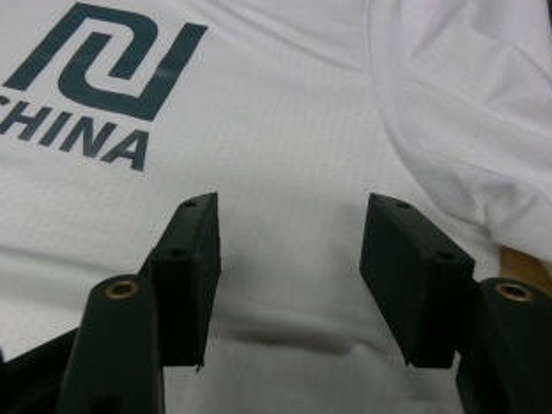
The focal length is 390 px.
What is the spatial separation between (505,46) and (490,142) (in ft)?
0.181

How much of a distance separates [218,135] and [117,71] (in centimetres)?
5.4

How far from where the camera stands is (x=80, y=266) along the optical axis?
111mm

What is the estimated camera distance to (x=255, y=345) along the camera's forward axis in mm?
106

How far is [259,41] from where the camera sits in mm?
162

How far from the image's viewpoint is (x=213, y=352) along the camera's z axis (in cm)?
10.4

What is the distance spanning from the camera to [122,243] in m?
0.116

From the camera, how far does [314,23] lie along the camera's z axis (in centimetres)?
16.8

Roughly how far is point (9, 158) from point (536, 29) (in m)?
0.219

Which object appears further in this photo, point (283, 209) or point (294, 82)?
point (294, 82)

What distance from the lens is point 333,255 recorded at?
0.386 feet

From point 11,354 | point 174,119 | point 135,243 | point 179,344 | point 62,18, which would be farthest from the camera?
point 62,18

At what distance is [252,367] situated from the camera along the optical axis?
103 mm

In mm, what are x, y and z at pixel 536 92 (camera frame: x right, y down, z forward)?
(100, -44, 153)

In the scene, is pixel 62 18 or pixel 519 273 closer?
pixel 519 273

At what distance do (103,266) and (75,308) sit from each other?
0.014 m

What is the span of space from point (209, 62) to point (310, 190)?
7.2 cm

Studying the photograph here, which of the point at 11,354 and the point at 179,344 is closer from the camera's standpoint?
the point at 179,344

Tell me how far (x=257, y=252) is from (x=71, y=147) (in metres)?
0.077

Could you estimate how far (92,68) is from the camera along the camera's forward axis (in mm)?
152

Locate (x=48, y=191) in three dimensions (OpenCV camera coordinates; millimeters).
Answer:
(-76, -5, 123)

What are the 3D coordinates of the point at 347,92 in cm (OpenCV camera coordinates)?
(2.7, -4.4, 14.9)

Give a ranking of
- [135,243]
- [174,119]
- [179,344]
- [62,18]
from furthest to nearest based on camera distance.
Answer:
[62,18]
[174,119]
[135,243]
[179,344]
